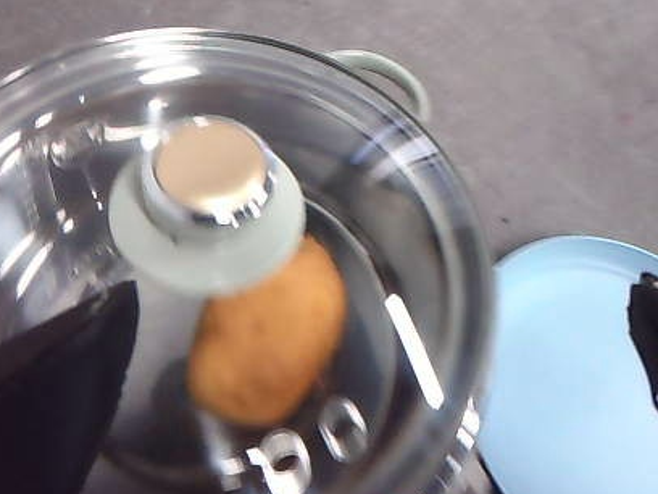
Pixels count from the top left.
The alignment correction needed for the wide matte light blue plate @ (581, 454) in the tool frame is 11.0 centimetres to the right and 23.5 centimetres down.
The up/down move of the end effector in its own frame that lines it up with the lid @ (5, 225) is 7.2 centimetres down.
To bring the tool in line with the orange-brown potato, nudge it left.
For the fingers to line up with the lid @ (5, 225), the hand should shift 16.8 centimetres to the left.
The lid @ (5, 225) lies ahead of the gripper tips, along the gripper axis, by 17.7 centimetres.
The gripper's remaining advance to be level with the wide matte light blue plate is 21.6 centimetres.
